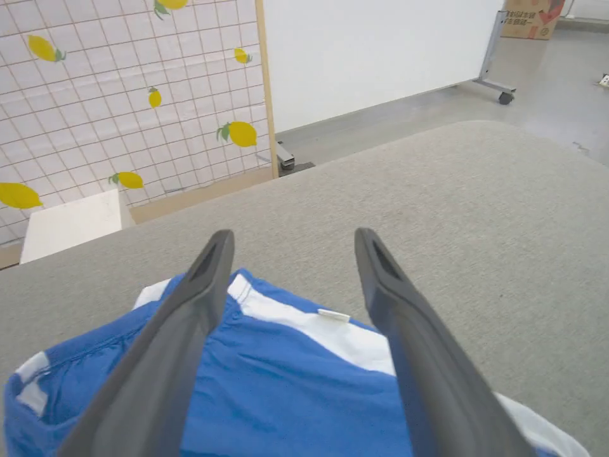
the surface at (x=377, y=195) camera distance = 415 millimetres.
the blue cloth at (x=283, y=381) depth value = 219 millimetres.
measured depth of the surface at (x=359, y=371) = 228 millimetres.
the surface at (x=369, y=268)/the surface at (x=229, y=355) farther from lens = The surface at (x=229, y=355).
